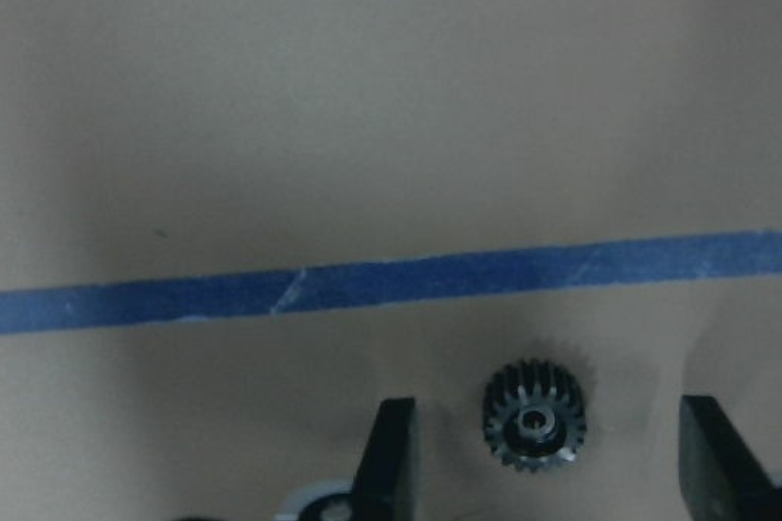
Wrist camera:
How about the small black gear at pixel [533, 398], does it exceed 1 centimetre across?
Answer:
yes
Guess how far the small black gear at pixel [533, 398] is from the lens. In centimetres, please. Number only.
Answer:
15.4
